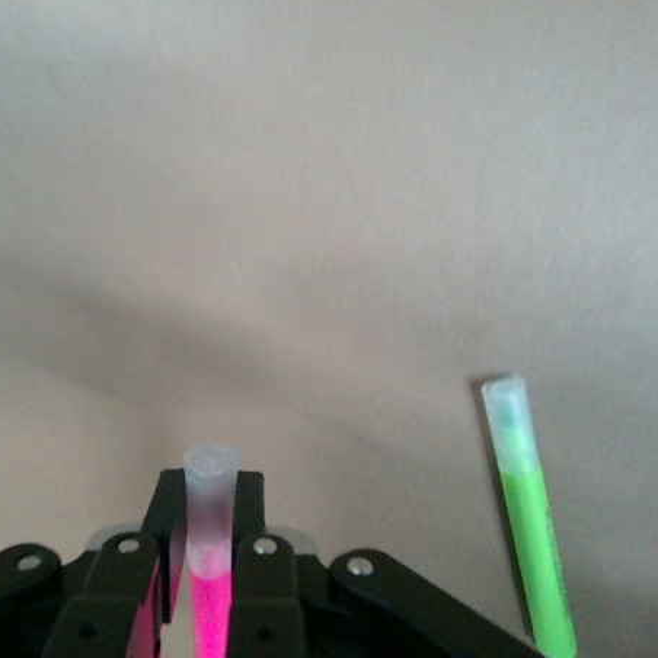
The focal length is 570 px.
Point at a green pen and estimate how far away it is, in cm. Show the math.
Location: (505, 395)
Endpoints: (511, 523), (549, 515)
Apparent size = √((549 − 511)² + (523 − 515)²) = 39 px
Real size ≈ 1.5 cm
Depth = focal length × real size ÷ apparent size = 570 × 1.5 ÷ 39 = 21.9 cm
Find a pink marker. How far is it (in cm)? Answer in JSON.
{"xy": [210, 465], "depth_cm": 15.8}
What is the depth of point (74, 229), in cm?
21.8
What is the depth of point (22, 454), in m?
0.251
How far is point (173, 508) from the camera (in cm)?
14.0
